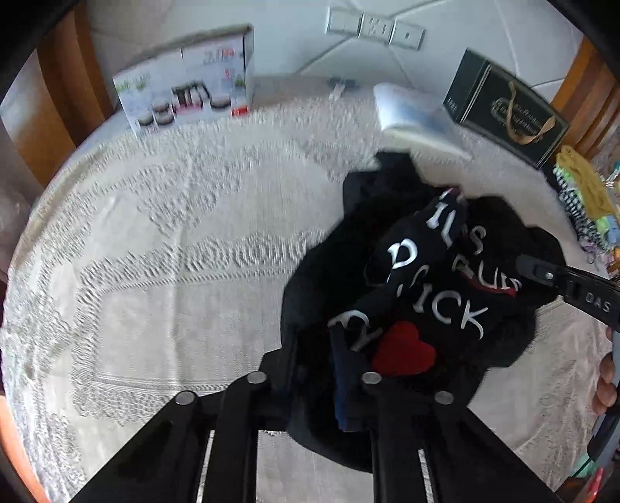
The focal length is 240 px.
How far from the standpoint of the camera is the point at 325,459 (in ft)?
0.431

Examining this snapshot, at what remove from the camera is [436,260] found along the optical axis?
4.65 inches

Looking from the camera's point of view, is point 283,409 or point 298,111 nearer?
point 283,409

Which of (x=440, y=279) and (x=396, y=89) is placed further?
(x=396, y=89)

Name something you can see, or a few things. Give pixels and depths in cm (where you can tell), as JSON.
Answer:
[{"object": "open booklet", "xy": [415, 112], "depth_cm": 30.9}, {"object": "tea-set box", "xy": [186, 97], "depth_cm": 24.2}, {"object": "dark gift bag", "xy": [508, 112]}, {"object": "crumpled black T-shirt", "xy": [438, 279], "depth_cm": 13.0}, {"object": "lace tablecloth", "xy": [174, 252]}]

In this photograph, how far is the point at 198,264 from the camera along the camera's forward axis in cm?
18.8

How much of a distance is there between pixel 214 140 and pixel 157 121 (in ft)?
0.437

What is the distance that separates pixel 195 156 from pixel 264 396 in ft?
0.939

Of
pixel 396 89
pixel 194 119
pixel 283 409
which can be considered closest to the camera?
pixel 283 409

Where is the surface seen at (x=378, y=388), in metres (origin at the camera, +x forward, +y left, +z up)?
(0.068, -0.021, -0.039)

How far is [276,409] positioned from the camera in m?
0.067

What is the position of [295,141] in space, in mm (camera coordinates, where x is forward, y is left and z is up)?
(264, 22, 159)

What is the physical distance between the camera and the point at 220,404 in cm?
6.1

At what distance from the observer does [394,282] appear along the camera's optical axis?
11.1 cm

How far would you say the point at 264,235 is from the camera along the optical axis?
204 mm

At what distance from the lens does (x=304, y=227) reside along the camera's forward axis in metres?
0.210

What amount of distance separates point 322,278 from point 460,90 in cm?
52.1

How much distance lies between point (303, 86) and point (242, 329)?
0.428 m
